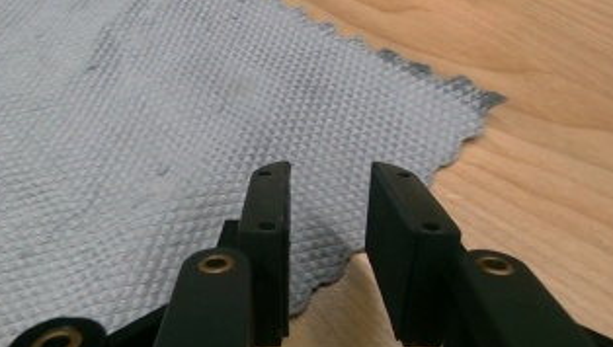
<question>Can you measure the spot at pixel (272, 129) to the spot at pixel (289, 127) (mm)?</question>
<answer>6 mm.</answer>
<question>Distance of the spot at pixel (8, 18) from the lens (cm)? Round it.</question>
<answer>17 cm.</answer>
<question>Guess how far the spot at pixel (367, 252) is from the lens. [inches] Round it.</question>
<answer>4 in.</answer>
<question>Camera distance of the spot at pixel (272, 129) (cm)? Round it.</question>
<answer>14 cm.</answer>
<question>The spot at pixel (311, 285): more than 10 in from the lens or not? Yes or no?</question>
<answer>No.</answer>
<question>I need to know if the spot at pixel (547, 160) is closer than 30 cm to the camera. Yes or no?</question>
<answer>Yes.</answer>
